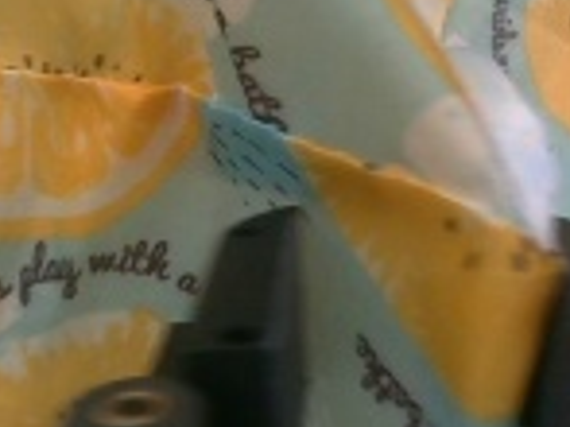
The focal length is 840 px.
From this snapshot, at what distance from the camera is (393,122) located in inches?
4.58

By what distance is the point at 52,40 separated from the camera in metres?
0.13

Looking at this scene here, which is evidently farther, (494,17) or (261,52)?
(494,17)

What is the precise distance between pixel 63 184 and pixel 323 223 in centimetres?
4.5

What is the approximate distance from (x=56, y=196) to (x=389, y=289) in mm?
57

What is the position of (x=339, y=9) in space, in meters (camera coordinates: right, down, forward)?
(0.008, -0.028, 0.122)

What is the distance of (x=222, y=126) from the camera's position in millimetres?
123

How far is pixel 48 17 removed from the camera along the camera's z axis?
13.2cm

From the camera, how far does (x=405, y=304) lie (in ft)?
0.33

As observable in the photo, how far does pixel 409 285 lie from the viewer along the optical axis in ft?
0.33

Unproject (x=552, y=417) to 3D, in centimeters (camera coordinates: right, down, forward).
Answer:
(2.9, 2.2, 8.7)

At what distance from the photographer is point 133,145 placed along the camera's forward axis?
131 millimetres

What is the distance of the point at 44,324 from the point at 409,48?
69mm

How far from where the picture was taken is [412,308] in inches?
3.92

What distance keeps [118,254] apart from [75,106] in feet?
0.07

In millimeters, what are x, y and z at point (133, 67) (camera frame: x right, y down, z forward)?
(-23, -22, 134)

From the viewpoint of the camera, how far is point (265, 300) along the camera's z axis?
0.284ft

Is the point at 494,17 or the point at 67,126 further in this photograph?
the point at 494,17
